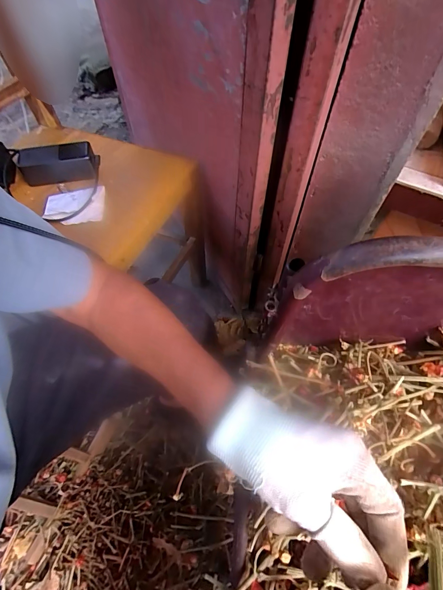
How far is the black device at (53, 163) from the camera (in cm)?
60.5
